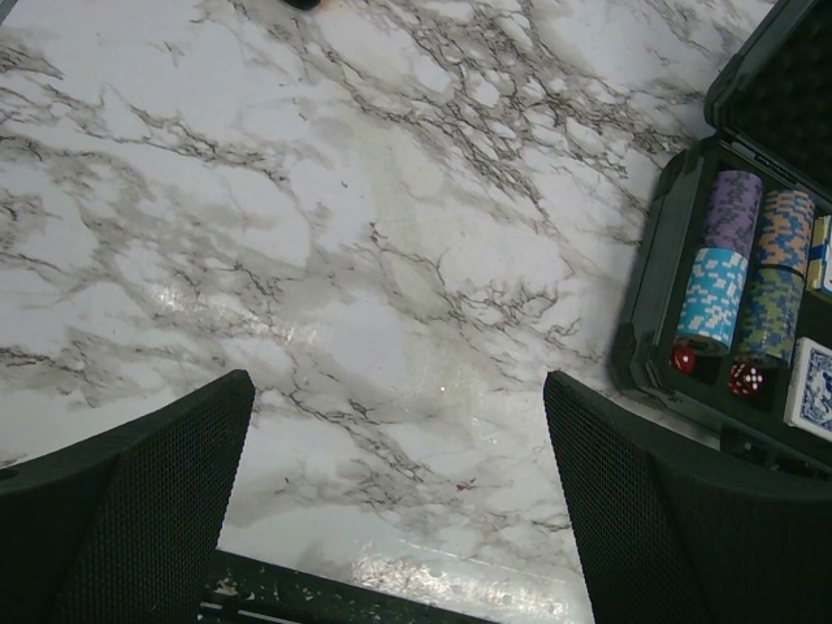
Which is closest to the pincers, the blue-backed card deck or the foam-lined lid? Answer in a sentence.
Pretty sure it's the blue-backed card deck.

